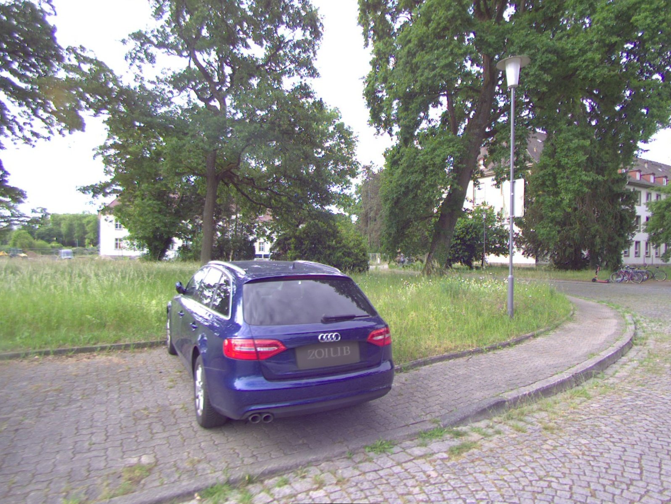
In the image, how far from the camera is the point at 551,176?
56.0 feet

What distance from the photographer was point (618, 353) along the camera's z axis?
6882 millimetres

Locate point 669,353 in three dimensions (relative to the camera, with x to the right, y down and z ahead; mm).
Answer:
(5474, 1593, 6722)

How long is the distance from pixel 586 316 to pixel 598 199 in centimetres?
2677

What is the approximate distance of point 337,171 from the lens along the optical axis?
42.9m

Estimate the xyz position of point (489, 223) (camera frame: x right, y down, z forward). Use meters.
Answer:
(15.10, -2.73, 40.35)

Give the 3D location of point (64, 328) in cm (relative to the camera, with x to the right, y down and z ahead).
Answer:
(-440, 119, 673)

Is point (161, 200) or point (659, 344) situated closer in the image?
point (659, 344)

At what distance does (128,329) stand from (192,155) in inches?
389

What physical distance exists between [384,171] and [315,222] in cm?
534

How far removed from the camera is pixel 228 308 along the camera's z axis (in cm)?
353

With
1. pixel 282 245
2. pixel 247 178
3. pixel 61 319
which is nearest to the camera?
pixel 61 319

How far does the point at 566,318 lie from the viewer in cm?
966

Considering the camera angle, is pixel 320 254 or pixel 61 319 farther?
pixel 320 254

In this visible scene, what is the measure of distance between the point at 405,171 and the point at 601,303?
10.0m

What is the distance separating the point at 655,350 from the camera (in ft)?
23.0

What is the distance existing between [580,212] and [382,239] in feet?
71.3

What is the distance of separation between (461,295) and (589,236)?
2960cm

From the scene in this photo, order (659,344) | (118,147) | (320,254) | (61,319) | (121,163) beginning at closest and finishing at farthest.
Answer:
(61,319) → (659,344) → (118,147) → (121,163) → (320,254)

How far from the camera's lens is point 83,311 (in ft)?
23.5

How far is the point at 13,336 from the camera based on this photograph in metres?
6.22

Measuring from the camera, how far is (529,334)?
759cm

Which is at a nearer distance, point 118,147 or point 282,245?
point 118,147
